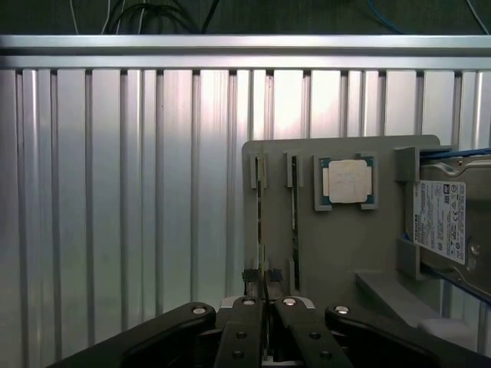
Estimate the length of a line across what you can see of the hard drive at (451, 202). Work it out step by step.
Actual span ≈ 10.4 cm
Edges: (451, 152), (451, 281)
Span in pixels = 281 − 152 = 129 px
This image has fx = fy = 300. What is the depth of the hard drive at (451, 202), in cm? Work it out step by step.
Distance from the camera = focal length × actual span ÷ span in pixels = 300 × 10.4 ÷ 129 = 24.2 cm
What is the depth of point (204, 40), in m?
0.321
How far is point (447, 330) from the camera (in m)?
0.185
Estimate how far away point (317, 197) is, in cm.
30.6
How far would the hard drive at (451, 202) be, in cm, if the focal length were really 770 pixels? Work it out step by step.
Distance from the camera = focal length × actual span ÷ span in pixels = 770 × 10.4 ÷ 129 = 62.1 cm
